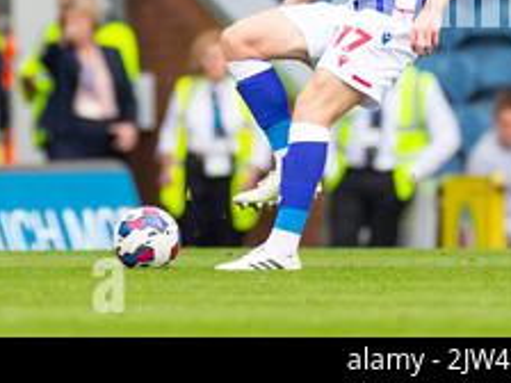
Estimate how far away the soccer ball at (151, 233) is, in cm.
1396.1
